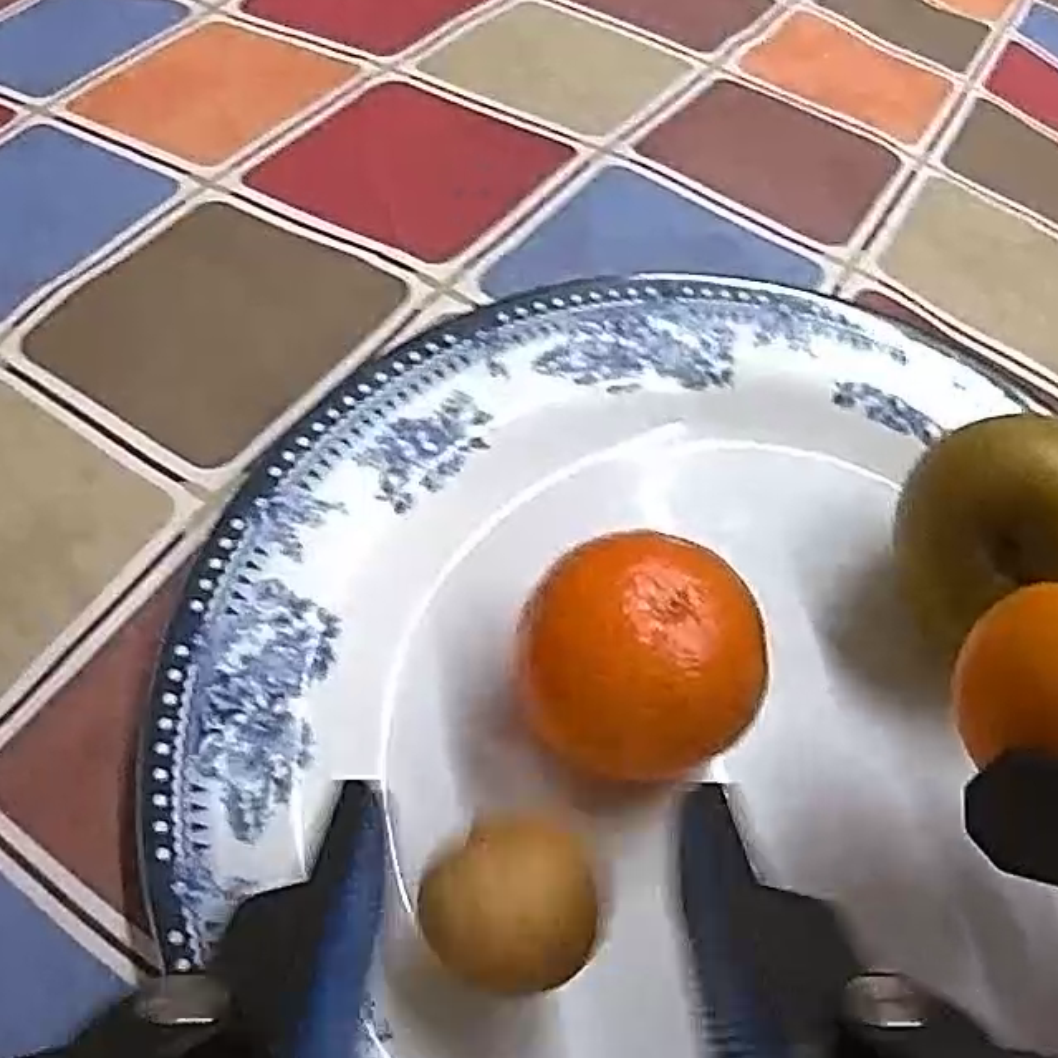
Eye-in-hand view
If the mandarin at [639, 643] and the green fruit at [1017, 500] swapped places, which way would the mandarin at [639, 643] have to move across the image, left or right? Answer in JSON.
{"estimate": "right"}
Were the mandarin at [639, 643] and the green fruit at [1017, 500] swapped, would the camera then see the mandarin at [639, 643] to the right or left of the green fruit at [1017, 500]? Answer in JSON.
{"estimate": "right"}
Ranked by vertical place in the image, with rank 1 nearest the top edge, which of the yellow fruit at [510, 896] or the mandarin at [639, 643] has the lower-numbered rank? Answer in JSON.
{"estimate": "the mandarin"}
